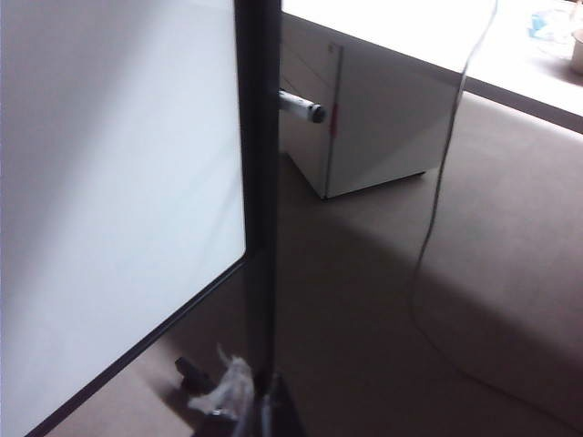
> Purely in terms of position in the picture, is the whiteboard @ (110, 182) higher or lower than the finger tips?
The whiteboard @ (110, 182) is higher in the picture.
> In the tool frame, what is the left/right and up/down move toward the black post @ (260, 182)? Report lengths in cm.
The gripper should go 3.3 centimetres to the left and 8.8 centimetres down.
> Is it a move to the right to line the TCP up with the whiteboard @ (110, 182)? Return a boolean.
False
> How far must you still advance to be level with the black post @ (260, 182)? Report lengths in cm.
31.4 centimetres from the fingertips.
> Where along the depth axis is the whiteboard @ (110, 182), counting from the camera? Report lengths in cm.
I'd estimate 27.7 centimetres.
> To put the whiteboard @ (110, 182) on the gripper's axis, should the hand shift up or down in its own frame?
Move the gripper down.
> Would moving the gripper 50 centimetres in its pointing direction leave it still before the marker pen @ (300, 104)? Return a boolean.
False
